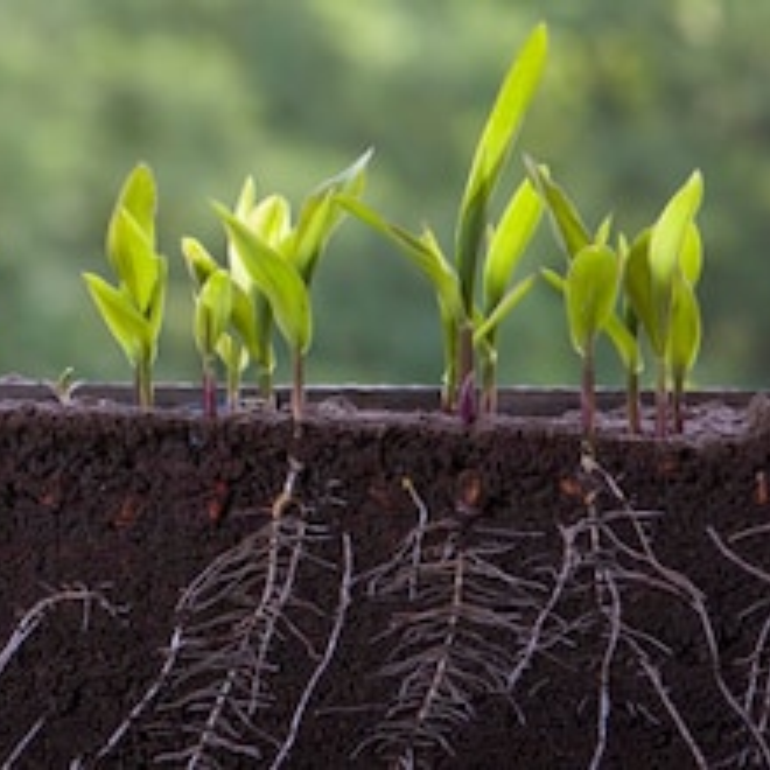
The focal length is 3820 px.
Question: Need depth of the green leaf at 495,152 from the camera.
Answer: About 116.5 centimetres.

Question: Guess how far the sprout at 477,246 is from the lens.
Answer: About 117.6 centimetres.

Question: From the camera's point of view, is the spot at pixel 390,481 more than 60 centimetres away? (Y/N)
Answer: Y.

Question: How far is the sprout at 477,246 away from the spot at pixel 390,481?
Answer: About 8.3 centimetres.

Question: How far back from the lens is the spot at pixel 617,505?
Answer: About 114.4 centimetres.

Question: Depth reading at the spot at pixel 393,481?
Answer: About 114.7 centimetres.

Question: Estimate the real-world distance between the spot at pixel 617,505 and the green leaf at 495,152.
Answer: About 11.4 centimetres.

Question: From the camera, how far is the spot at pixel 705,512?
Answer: About 114.3 centimetres.

